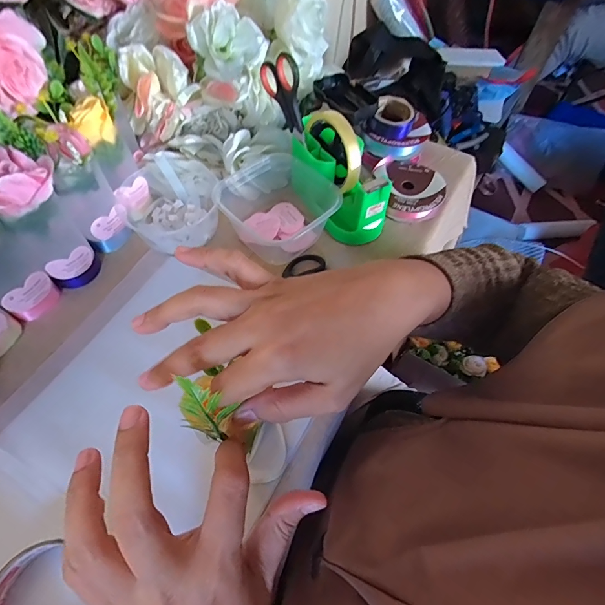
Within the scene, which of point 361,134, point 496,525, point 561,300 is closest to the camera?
point 496,525

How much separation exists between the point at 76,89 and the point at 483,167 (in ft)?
2.81

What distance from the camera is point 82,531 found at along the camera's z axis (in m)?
0.16

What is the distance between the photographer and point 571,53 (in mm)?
1383

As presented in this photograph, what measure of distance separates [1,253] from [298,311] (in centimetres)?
30.8

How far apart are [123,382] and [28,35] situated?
311 millimetres

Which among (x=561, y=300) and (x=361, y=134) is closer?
(x=561, y=300)

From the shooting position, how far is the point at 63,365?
14.13 inches

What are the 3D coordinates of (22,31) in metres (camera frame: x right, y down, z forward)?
(-0.234, -0.226, 0.309)

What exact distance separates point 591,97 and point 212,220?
191.8 cm

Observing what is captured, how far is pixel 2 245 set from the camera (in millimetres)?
327

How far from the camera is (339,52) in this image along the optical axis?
3.752 ft

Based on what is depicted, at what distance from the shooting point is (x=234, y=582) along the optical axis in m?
0.17

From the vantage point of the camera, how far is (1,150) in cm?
32.0

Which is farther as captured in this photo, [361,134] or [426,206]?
[361,134]

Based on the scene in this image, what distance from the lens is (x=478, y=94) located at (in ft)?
3.47

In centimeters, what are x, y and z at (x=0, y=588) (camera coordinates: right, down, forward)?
(-21.3, 20.2, 26.2)

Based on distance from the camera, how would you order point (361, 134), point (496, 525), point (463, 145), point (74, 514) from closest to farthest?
point (74, 514) < point (496, 525) < point (361, 134) < point (463, 145)

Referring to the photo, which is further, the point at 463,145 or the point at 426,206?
the point at 463,145

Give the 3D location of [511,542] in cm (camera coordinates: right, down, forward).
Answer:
(10.4, 11.9, 18.4)

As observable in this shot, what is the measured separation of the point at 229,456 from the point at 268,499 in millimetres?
139

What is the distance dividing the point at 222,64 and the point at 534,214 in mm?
1318

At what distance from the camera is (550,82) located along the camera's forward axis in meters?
1.73
